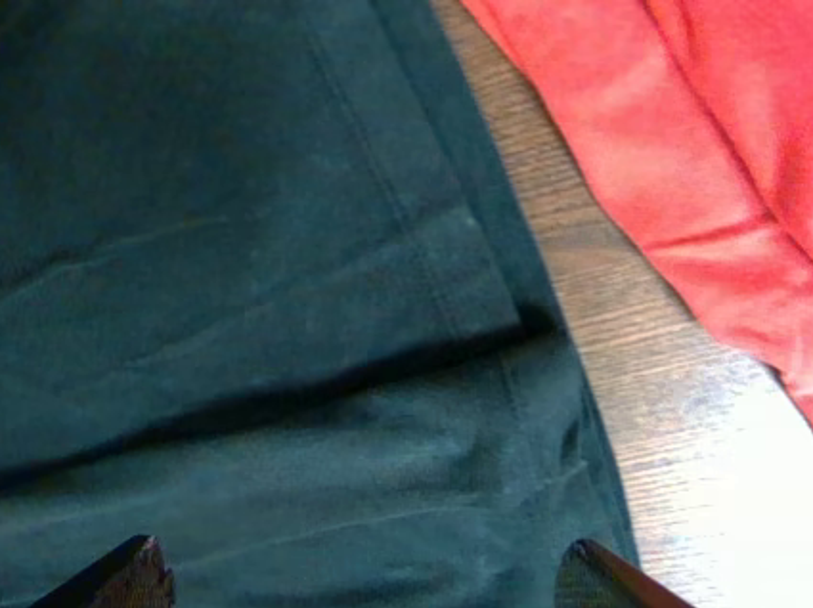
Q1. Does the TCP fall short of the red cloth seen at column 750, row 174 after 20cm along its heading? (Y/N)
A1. N

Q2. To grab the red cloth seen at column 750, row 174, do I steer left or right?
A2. Right

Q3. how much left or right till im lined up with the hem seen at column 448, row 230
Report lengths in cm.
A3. Right by 2.9cm

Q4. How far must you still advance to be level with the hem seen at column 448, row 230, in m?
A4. 0.136m

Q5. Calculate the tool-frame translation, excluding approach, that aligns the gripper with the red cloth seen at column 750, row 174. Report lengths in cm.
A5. Right by 10.6cm, then up by 4.3cm

